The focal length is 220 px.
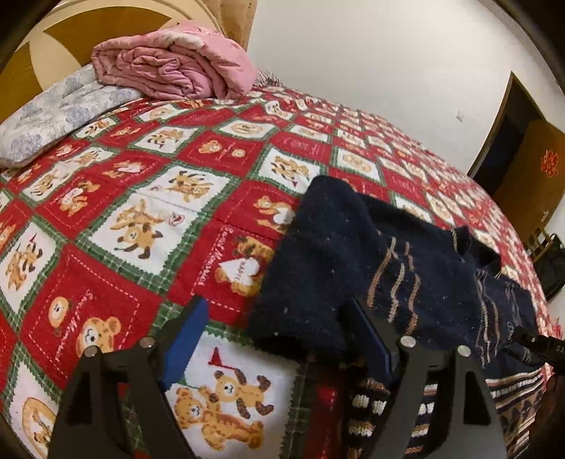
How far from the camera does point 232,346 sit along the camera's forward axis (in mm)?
107

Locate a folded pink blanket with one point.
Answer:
(173,64)

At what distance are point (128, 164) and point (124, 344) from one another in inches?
8.33

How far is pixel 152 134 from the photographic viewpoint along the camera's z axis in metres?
0.259

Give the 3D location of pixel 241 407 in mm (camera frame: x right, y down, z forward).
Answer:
(-18, 85, 84)

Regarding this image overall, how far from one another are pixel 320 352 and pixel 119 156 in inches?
12.04

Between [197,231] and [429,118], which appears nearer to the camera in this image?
[197,231]

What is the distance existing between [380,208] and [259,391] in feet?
0.670

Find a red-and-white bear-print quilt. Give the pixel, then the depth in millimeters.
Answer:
[148, 198], 169 millimeters

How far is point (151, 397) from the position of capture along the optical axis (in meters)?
0.044

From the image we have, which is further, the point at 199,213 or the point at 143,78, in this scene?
the point at 143,78

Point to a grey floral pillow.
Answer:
[53, 117]

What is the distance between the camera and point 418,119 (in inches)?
55.98

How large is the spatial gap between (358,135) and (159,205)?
538mm

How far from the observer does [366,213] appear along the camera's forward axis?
0.178 metres

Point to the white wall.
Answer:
[371, 53]

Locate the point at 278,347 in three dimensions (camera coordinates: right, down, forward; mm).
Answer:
(1, 61, 113)

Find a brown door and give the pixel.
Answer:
[530,170]

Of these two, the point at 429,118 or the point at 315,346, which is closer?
the point at 315,346

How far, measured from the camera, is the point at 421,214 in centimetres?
27.4

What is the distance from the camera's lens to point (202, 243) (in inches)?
5.88

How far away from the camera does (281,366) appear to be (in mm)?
105
